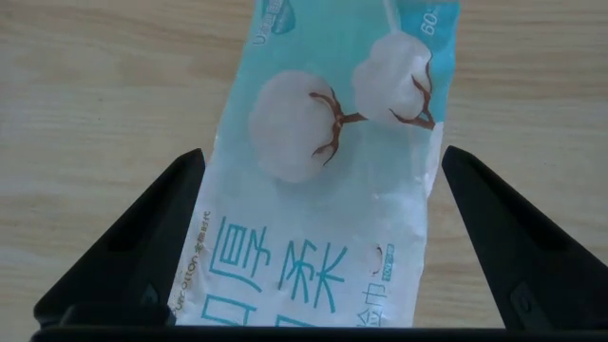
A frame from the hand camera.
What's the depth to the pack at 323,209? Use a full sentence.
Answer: The range from the camera to the pack at 323,209 is 14.4 cm.
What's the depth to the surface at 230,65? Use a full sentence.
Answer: The range from the camera to the surface at 230,65 is 23.1 cm.
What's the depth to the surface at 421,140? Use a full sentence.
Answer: The range from the camera to the surface at 421,140 is 15.1 cm.
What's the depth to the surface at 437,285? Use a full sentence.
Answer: The range from the camera to the surface at 437,285 is 19.6 cm.
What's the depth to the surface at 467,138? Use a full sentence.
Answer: The range from the camera to the surface at 467,138 is 21.5 cm.
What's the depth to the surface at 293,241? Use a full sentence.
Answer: The range from the camera to the surface at 293,241 is 14.3 cm.
